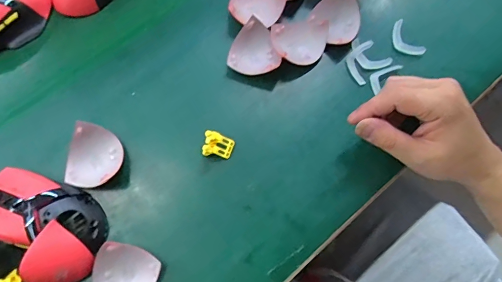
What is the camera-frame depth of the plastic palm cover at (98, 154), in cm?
37.5
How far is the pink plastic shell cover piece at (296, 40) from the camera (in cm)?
41.6
